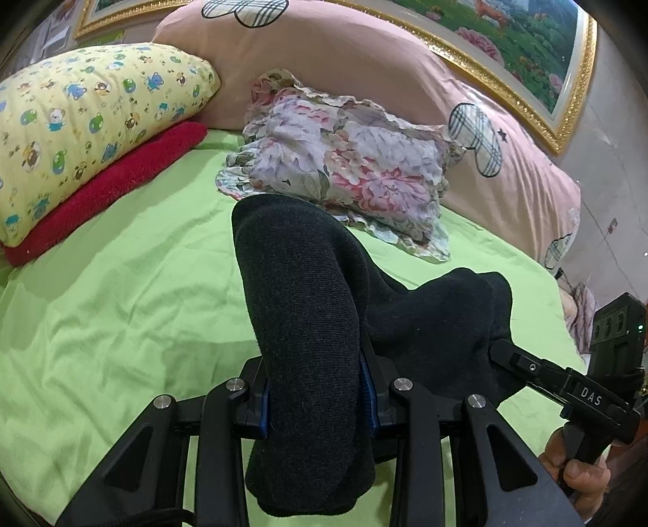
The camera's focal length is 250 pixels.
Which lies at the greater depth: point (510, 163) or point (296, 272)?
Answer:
The farther one is point (510, 163).
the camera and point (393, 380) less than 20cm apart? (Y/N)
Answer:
Y
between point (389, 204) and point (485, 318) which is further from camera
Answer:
That's point (389, 204).
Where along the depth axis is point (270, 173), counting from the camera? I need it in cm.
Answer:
It's 40.9cm away.
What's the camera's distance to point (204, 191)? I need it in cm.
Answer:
Roughly 37.6cm from the viewpoint.
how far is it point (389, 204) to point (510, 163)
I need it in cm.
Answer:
Best guess: 43.8cm.
